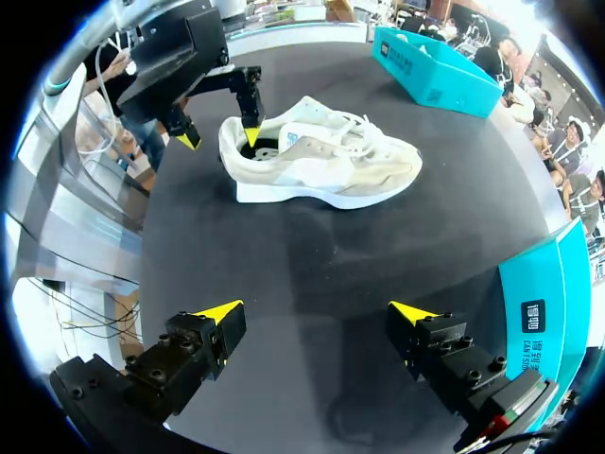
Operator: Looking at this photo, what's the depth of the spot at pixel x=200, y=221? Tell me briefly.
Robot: The camera is 28.5cm from the spot at pixel x=200, y=221.
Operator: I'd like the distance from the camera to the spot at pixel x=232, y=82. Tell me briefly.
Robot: The camera is 13.9cm from the spot at pixel x=232, y=82.
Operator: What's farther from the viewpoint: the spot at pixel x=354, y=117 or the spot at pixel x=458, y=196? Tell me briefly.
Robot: It's the spot at pixel x=458, y=196.
